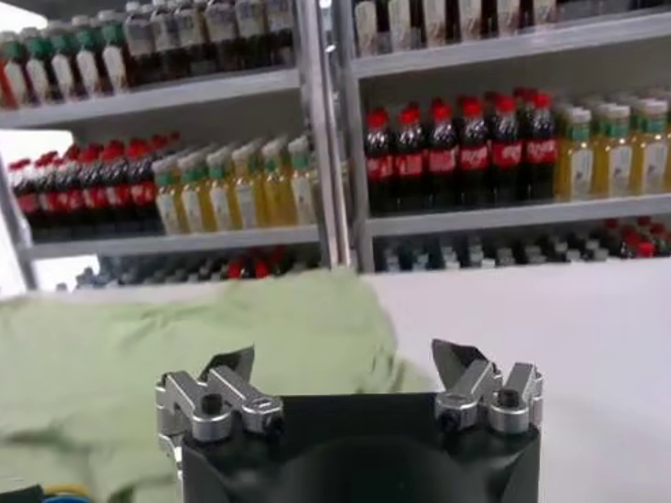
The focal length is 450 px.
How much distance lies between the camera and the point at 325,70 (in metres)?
0.892

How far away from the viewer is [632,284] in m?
0.447

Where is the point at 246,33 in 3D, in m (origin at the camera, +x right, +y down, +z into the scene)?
(-0.206, -0.504, 1.051)

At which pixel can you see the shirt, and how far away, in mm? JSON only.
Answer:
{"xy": [140, 362], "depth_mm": 423}

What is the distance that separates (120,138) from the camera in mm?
1480

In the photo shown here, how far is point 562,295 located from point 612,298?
0.043 metres

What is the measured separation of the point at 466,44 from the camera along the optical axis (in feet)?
3.081

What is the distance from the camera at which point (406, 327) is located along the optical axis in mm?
423

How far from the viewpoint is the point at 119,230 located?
121.0cm

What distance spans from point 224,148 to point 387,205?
1.503 ft

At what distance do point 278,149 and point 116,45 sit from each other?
0.474 m

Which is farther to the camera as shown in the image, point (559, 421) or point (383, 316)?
point (383, 316)

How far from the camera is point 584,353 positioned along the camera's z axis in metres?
0.353

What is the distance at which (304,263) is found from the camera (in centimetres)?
128.3

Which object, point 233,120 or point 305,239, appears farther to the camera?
point 233,120

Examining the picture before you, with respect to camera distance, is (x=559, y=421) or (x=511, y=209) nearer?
(x=559, y=421)

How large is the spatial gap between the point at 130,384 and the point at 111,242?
2.997ft

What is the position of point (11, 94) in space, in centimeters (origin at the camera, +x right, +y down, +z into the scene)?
(-85.5, -41.2, 118.8)
